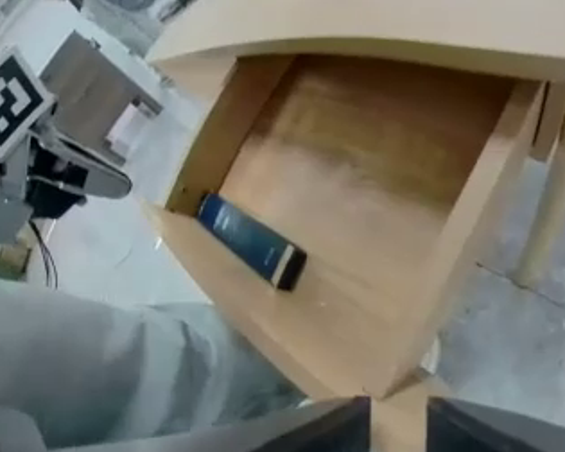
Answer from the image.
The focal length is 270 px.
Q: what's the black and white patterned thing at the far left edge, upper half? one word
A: Marker
Q: Estimate the true distance between the spot at pixel x=372, y=325 and the spot at pixel x=499, y=101. Answer in a sentence.
A: A straight line from the spot at pixel x=372, y=325 to the spot at pixel x=499, y=101 would be 21.7 centimeters long.
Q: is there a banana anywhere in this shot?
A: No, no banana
Q: How far away does the spot at pixel x=311, y=85 sit from the point where this was shot? Answer in a sentence.
A: The estimated depth of the spot at pixel x=311, y=85 from the camera is 32.3 centimeters.
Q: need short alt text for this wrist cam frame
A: Dark blue box in an open wooden drawer
Q: Tell me the depth offset from the spot at pixel x=490, y=72 to the spot at pixel x=372, y=325. Answer in a sentence.
A: Along the optical axis, the spot at pixel x=372, y=325 lies beyond the spot at pixel x=490, y=72 by 9.4 centimeters.
Q: So how far away from us is the point near x=562, y=194 in this picture? Answer in a sentence.
A: The point near x=562, y=194 sits 17.4 centimeters from the camera.
